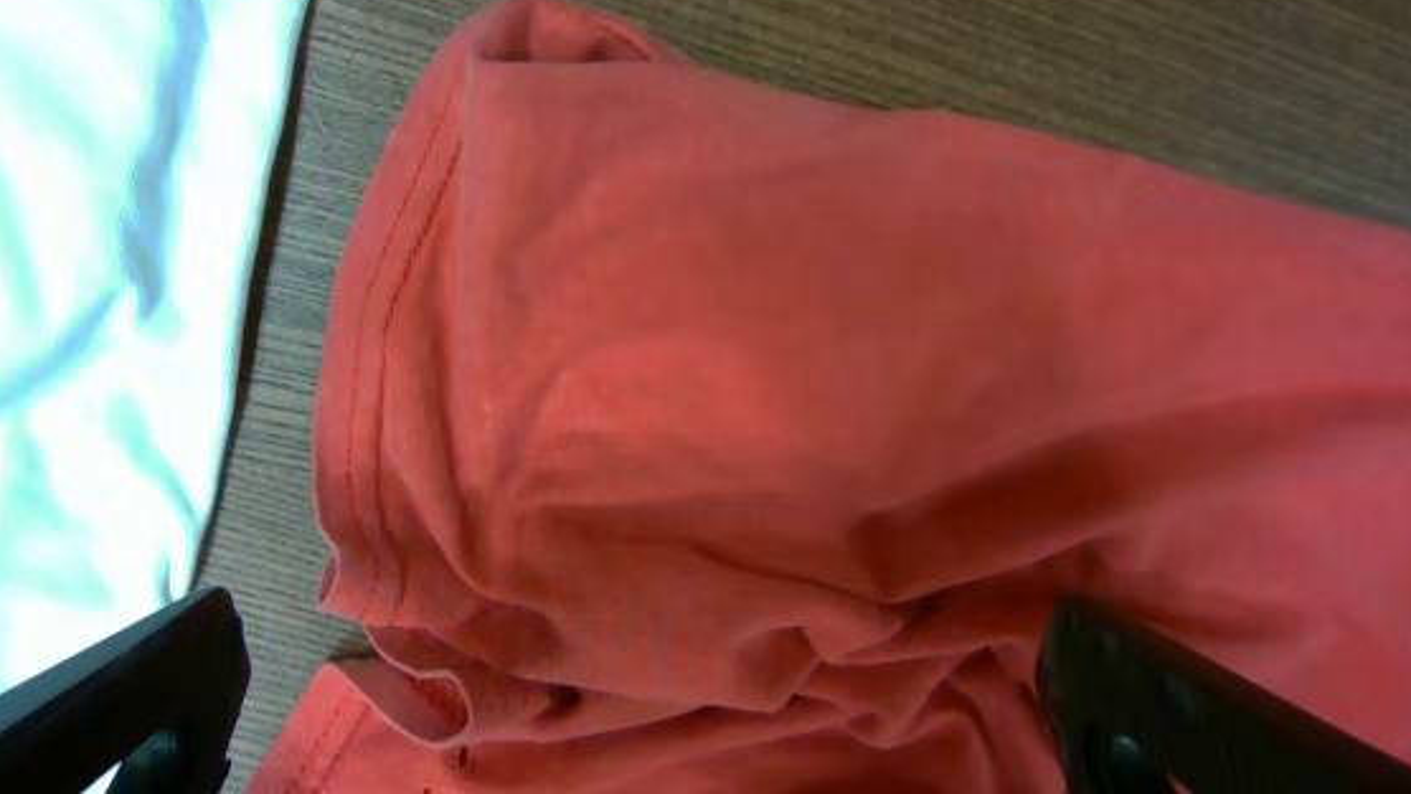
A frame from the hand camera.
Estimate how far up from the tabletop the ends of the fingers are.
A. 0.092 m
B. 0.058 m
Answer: A
